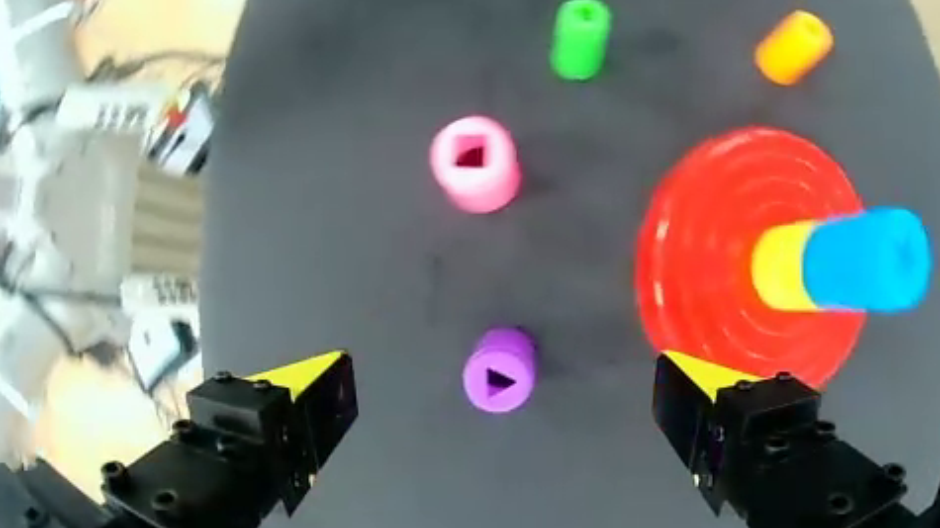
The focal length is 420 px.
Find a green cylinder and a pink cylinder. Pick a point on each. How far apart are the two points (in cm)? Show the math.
Green cylinder: at (584, 18), depth ≈ 20.7 cm
Pink cylinder: at (473, 151), depth ≈ 20.0 cm
Difference across the image ≈ 9.4 cm
Depth difference = 20.7 − 20.0 = 0.7 cm
Total distance = √(difference across the image² + depth difference²) = √(9.4² + 0.7²) = 9.4 cm
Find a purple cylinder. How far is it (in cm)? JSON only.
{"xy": [495, 372], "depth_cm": 18.0}
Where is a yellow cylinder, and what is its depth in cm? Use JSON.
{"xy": [782, 246], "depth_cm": 18.3}
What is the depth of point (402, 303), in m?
0.237
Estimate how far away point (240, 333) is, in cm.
23.8
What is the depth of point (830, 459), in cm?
5.4
